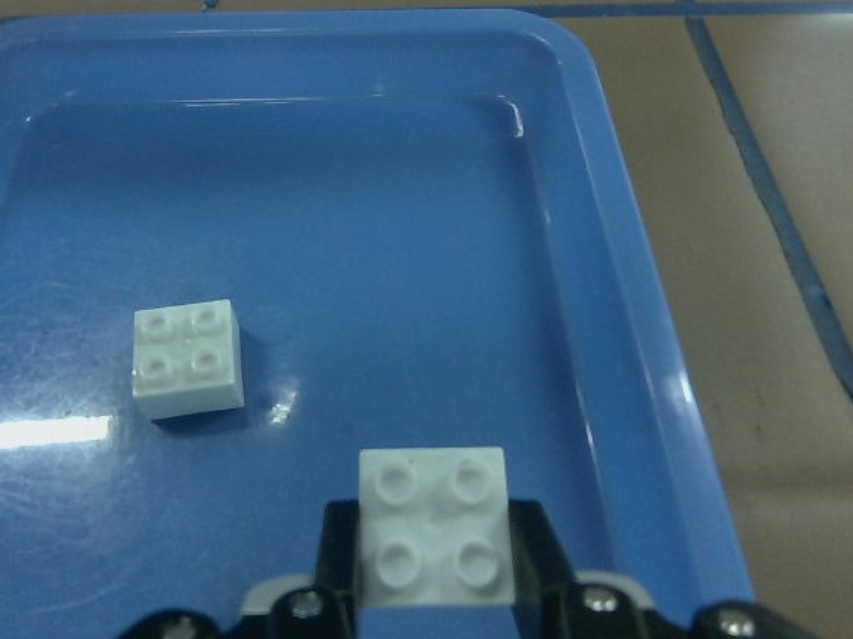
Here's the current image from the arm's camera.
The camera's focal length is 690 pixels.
- closest to cam between the block near [433, 503] and the tray?
- the block
- 0.5 inches of clearance, enough for the block near [433, 503]? (Y/N)
- N
- what is distance between the tray near [397, 184] and the block near [433, 503]
A rough figure will do. Say it as you would aloud.
- six inches
